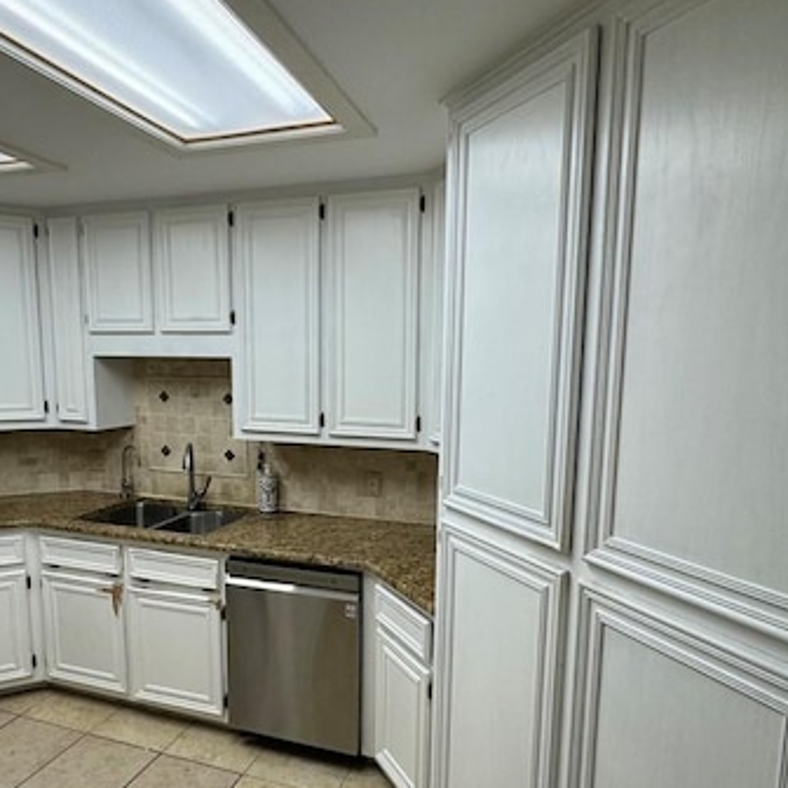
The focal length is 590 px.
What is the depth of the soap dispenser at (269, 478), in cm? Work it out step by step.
Edges: (265, 450), (268, 514)
Actual size ≈ 32.9 cm
Apparent size = √((268 − 265)² + (514 − 450)²) = 64 px
Depth = focal length × actual size ÷ apparent size = 590 × 32.9 ÷ 64 = 303.3 cm
